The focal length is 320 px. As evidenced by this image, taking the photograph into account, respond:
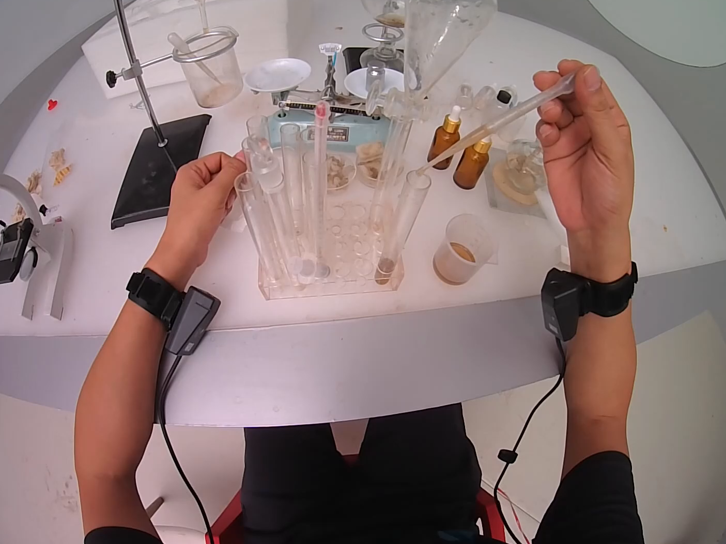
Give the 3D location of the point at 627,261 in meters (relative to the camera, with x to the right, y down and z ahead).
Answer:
(0.221, -0.011, 0.199)

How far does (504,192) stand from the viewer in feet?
1.33

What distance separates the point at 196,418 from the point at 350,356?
17.7cm

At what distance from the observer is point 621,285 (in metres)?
0.21

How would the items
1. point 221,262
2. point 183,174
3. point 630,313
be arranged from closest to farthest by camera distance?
point 630,313, point 183,174, point 221,262

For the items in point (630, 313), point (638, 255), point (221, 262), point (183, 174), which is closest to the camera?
point (630, 313)

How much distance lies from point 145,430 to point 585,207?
0.45 m

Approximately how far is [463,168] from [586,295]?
221mm

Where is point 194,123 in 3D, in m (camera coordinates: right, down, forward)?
(-0.263, -0.235, 0.410)

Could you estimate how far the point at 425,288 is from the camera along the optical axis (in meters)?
0.34

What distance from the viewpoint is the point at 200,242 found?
28.8cm

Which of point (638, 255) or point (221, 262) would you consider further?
point (638, 255)

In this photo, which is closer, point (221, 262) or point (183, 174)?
point (183, 174)

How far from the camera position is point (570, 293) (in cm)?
21.8

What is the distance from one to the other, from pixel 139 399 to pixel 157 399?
0.103 ft

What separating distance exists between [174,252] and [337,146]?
243mm

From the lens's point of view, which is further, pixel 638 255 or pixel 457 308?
pixel 638 255

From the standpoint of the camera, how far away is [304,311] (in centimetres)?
32.4

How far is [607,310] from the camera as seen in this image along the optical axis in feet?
0.73

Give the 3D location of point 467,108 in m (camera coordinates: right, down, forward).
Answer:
(0.177, -0.283, 0.474)

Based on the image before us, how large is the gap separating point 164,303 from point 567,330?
0.38 m

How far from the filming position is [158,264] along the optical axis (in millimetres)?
263

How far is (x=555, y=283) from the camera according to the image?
0.746 feet
